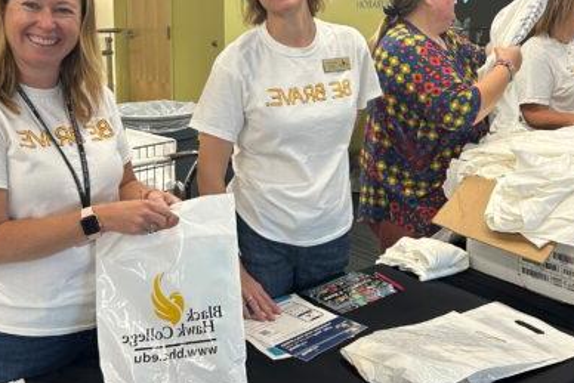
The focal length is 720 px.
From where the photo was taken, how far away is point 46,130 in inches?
49.9

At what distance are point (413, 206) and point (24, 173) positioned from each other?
3.59ft

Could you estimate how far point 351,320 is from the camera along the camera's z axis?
1.44 meters

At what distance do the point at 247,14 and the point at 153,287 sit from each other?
0.81m

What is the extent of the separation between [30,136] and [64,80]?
0.15 meters

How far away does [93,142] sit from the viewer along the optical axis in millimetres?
1346

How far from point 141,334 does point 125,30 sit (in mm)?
5802

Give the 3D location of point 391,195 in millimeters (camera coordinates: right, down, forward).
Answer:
(293, 12, 2024)

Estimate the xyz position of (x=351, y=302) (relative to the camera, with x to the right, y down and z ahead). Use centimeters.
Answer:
(14, 23, 153)

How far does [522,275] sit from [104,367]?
0.92 metres

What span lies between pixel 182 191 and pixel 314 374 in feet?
4.31

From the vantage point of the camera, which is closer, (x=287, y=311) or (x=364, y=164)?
(x=287, y=311)

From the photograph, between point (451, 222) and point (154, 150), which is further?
point (154, 150)

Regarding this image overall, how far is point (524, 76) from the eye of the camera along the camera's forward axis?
2483 mm

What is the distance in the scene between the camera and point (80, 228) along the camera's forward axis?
119 centimetres

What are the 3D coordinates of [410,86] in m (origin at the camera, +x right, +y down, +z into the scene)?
(0.32, -0.27, 1.83)

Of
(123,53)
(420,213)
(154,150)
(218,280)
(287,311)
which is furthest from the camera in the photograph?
(123,53)

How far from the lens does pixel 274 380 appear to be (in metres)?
1.23

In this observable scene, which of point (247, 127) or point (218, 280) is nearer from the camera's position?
point (218, 280)

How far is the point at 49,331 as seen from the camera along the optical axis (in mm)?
1290

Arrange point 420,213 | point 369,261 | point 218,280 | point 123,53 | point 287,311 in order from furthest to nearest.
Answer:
point 123,53 → point 369,261 → point 420,213 → point 287,311 → point 218,280

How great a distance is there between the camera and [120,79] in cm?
671

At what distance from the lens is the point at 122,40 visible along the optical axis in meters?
6.58
